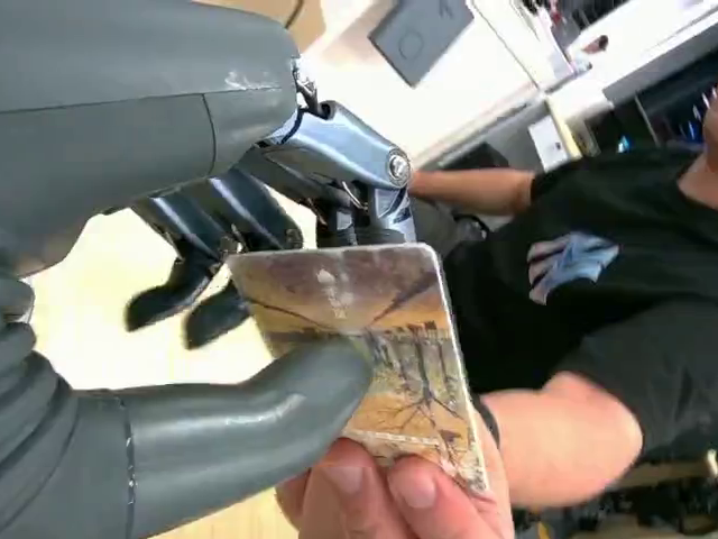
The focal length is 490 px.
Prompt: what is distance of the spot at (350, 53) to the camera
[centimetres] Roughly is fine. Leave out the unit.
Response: 41

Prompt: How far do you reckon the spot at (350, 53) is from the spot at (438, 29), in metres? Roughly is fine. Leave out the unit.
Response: 0.08

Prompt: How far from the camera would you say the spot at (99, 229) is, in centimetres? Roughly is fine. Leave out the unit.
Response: 33

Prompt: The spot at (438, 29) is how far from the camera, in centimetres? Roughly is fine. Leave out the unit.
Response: 37

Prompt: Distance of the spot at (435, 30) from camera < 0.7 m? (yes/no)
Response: yes

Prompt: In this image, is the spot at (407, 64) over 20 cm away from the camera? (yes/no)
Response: yes

